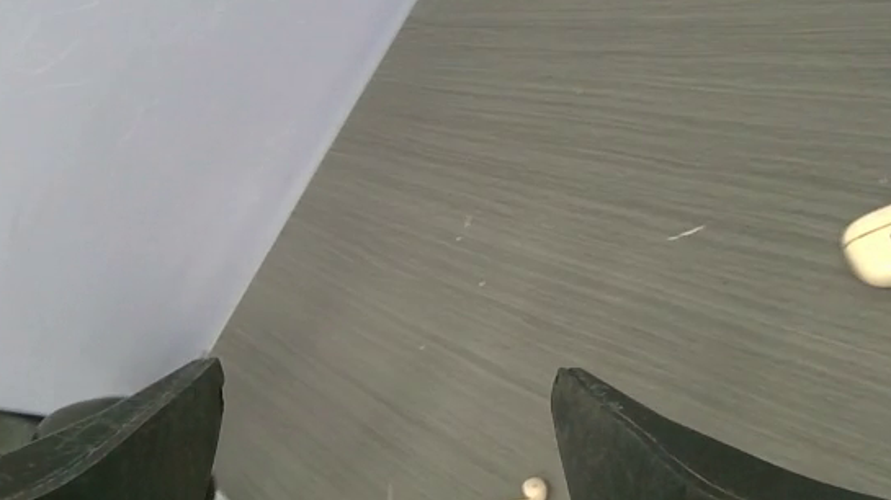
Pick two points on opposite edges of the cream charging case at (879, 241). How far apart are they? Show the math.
Physical size ≈ 4.3 cm
Edges: (879, 209), (879, 286)
Apparent size = 286 - 209 = 77 px
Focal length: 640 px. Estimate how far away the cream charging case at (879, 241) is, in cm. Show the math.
Distance from the camera = focal length × physical size / apparent size = 640 × 4.3 / 77 = 35.7 cm
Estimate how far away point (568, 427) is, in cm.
13.7
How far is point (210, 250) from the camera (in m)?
0.76
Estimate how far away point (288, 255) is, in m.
0.70
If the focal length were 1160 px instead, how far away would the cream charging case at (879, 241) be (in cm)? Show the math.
Distance from the camera = focal length × physical size / apparent size = 1160 × 4.3 / 77 = 64.8 cm
